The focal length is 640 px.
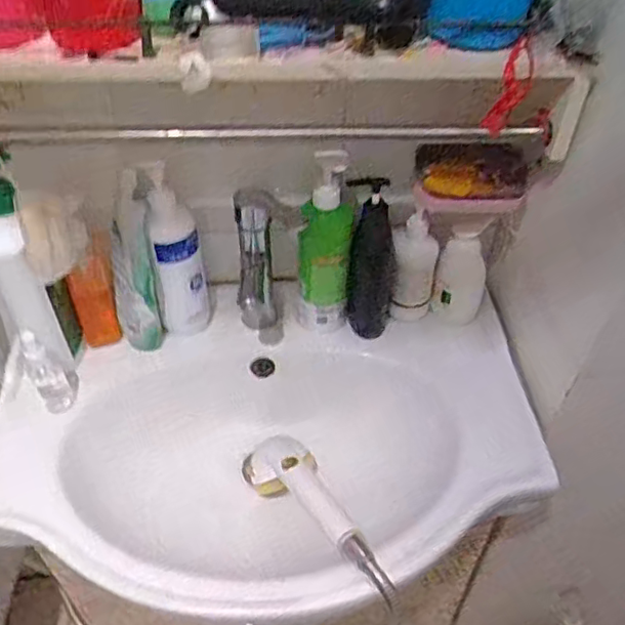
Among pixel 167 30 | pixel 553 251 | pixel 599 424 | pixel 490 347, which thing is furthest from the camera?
pixel 599 424

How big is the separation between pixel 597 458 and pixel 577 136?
1.910ft

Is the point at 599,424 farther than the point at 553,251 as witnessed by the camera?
Yes

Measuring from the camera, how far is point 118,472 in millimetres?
781

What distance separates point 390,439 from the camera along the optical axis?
834 mm

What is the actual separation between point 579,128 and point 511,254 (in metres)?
0.22

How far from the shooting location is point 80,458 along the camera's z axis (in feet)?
2.46

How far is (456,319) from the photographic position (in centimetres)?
85.8

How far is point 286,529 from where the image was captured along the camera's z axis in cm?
83.1

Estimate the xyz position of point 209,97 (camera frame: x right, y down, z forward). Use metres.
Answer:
(-0.108, -0.225, 0.666)

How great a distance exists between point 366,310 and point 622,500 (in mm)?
525

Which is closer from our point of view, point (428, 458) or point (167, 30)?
point (167, 30)

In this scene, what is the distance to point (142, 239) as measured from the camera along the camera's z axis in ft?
2.40

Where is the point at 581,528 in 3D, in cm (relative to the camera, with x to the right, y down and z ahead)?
(46.1, 36.9, 109.0)

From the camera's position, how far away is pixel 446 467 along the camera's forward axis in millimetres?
790

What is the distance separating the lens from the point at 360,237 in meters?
0.79

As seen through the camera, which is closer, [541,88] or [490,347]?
[541,88]

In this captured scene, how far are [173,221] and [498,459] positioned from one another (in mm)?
470

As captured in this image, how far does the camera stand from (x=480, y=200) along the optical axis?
782 mm

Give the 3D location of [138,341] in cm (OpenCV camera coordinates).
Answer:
(-22.4, 3.8, 82.1)

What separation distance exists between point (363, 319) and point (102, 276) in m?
0.34

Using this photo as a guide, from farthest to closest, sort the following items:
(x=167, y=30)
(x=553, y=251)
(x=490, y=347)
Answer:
(x=490, y=347) > (x=553, y=251) > (x=167, y=30)

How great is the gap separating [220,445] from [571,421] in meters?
0.56
